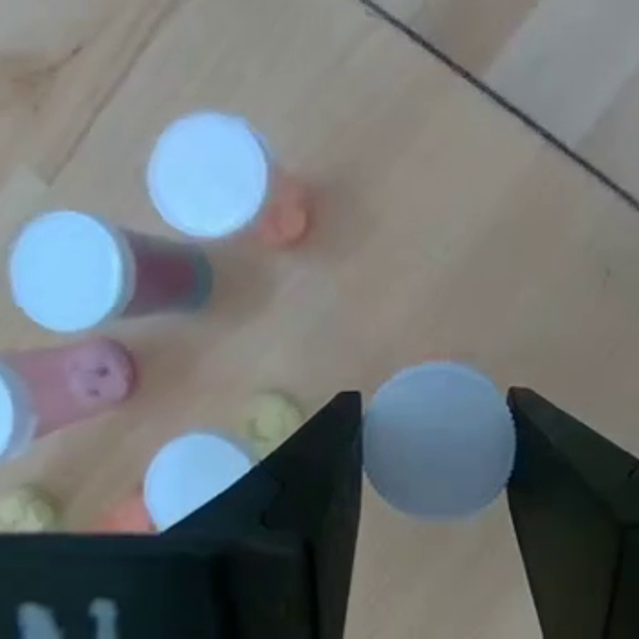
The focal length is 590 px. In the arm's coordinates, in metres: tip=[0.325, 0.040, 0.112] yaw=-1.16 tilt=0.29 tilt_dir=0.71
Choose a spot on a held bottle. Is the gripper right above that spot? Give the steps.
Held bottle: at (439, 439)
Going straight down, the gripper lands at: (424, 416)
Offset right in the picture ≈ 0.003 m
Offset up in the picture ≈ -0.001 m
Picture right, in the arm's axes = (cos(yaw), sin(yaw)) = (cos(-1.16), sin(-1.16)) = (0.399, -0.917)
Picture up, in the arm's axes = (-sin(yaw), cos(yaw)) = (0.917, 0.399)
Move = offset right · picture right + offset up · picture up = 0.003 · (0.399, -0.917) + (-0.001) · (0.917, 0.399) = (0.000, -0.003) m
Goal = tip + move = (0.325, 0.040) + (0.000, -0.003) = (0.325, 0.037) m
Distance to move = √(0.000² + (-0.003)²) = 0.003 m
Lined up (within 0.02 m)? 0.003 < 0.02, so yes
